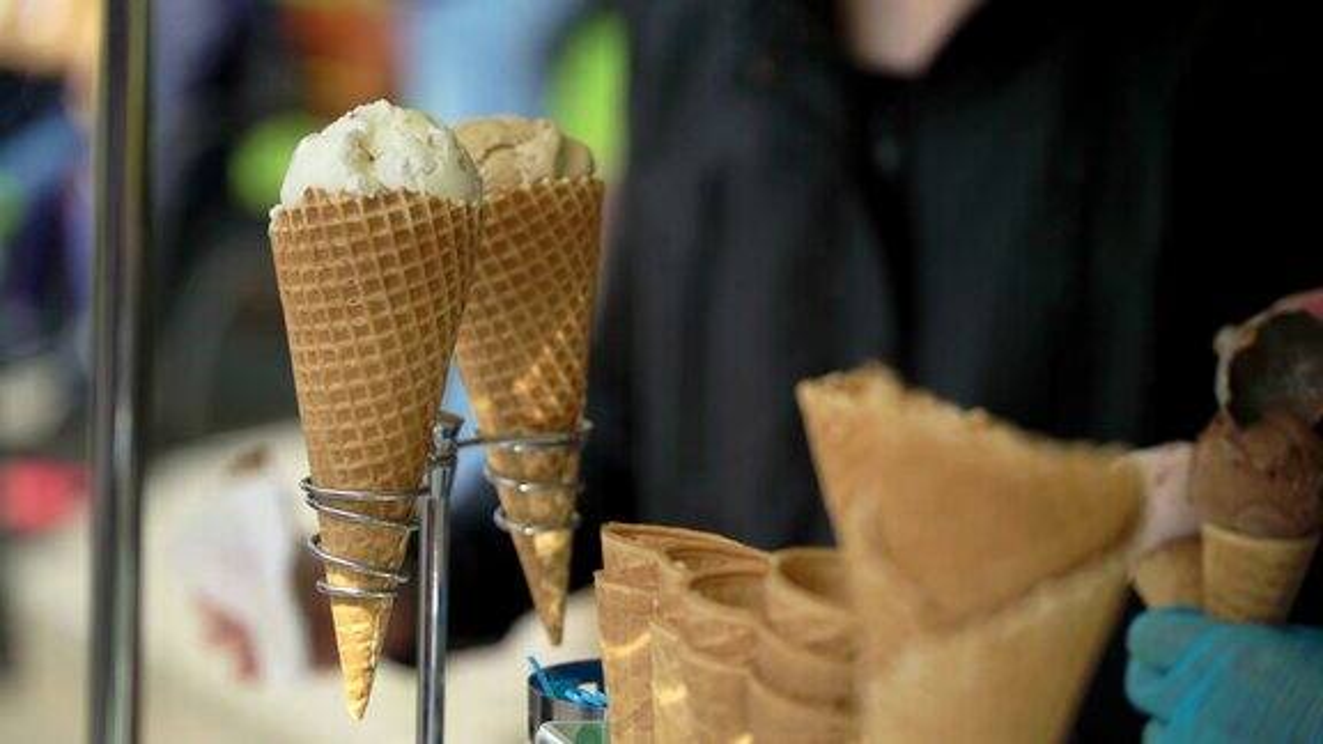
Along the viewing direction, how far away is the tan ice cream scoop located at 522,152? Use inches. 29.9 in.
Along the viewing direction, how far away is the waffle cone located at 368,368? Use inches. 27.6 in.
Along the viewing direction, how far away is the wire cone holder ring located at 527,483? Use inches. 30.4 in.
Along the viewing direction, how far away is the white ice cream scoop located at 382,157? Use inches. 27.4 in.
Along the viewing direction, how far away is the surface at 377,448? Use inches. 27.7 in.
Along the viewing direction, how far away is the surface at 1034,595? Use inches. 21.1 in.
